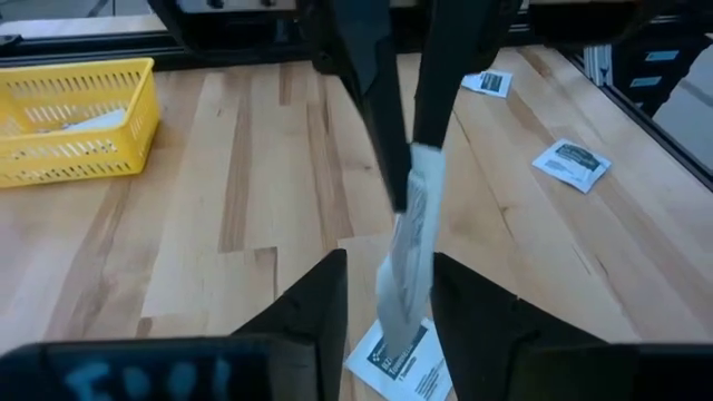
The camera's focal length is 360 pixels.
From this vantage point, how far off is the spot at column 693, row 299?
Approximately 236 mm

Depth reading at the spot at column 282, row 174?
Approximately 316 mm

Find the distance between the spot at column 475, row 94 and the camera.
Approximately 398 mm

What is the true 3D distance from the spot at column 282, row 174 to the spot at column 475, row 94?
Approximately 233 mm

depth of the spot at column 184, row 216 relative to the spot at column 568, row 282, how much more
Approximately 40 mm

